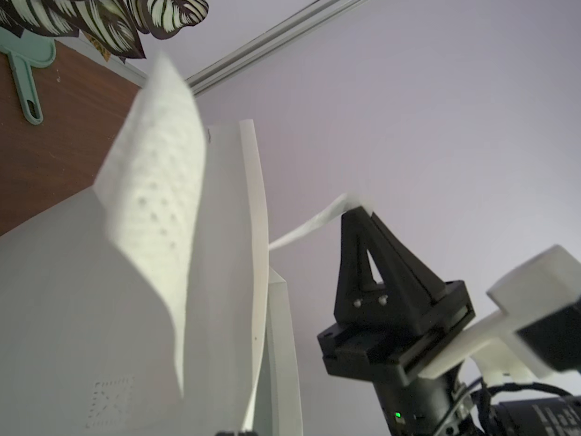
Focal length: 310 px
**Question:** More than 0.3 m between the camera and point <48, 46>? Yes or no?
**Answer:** Yes

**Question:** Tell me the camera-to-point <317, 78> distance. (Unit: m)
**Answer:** 0.710 m

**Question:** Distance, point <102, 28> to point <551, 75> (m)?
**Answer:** 0.688 m

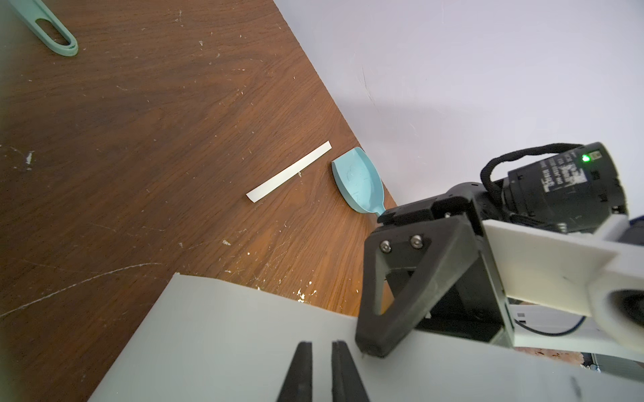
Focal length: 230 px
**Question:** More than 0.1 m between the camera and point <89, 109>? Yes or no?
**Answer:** Yes

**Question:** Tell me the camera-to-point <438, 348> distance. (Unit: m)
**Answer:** 0.097 m

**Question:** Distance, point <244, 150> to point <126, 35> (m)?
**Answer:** 0.155 m

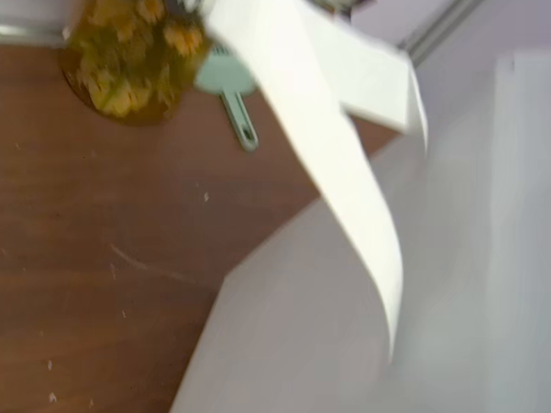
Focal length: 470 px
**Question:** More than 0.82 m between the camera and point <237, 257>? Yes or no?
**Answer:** No

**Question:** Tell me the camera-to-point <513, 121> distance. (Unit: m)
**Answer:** 0.222 m

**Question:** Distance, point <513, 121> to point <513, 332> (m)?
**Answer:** 0.095 m

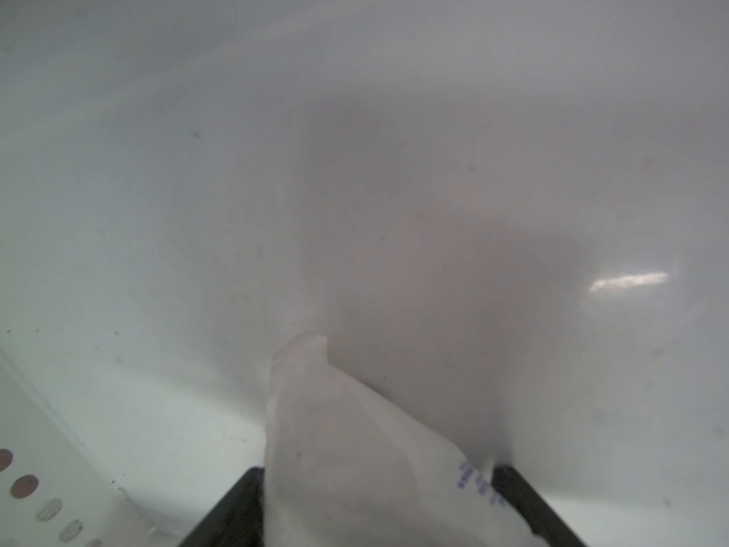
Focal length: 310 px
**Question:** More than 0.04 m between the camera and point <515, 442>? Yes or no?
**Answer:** Yes

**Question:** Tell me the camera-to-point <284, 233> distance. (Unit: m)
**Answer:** 0.069 m

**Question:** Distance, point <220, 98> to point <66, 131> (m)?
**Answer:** 0.038 m

